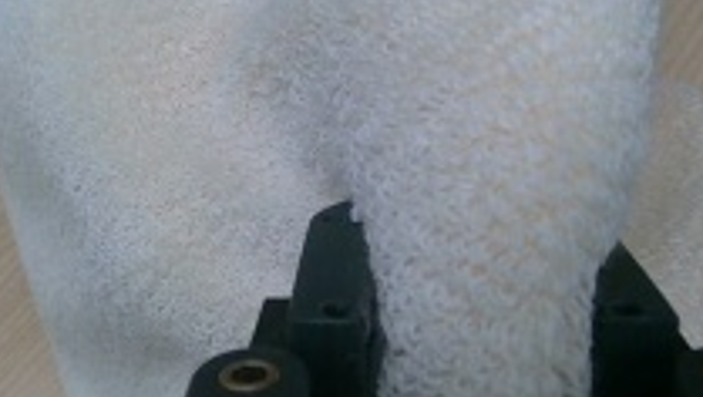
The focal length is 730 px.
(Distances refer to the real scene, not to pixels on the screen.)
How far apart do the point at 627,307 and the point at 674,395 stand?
1.2cm

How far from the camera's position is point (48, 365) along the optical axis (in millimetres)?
216

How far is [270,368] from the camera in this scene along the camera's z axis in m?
0.073

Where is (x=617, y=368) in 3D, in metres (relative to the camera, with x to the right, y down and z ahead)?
(0.029, 0.018, 0.078)

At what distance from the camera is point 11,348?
0.715ft

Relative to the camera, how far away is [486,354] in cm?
8.2

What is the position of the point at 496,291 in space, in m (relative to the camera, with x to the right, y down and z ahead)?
(0.017, 0.011, 0.084)

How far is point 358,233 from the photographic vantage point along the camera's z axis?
0.098 metres

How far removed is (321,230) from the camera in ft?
0.327

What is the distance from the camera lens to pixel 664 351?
0.253ft

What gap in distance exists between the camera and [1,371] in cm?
21.6
